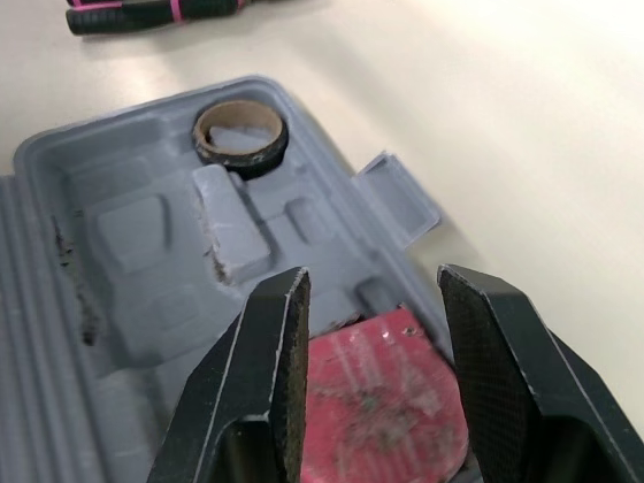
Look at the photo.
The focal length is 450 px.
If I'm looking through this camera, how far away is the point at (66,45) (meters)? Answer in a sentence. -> The point at (66,45) lies at roughly 0.272 meters from the camera.
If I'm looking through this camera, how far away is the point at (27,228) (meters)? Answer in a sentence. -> The point at (27,228) lies at roughly 0.171 meters from the camera.
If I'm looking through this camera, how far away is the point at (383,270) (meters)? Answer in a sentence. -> The point at (383,270) lies at roughly 0.181 meters from the camera.
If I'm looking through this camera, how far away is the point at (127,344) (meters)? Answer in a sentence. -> The point at (127,344) lies at roughly 0.160 meters from the camera.
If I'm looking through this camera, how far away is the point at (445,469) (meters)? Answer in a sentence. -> The point at (445,469) lies at roughly 0.131 meters from the camera.
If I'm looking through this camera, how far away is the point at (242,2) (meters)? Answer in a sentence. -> The point at (242,2) lies at roughly 0.286 meters from the camera.
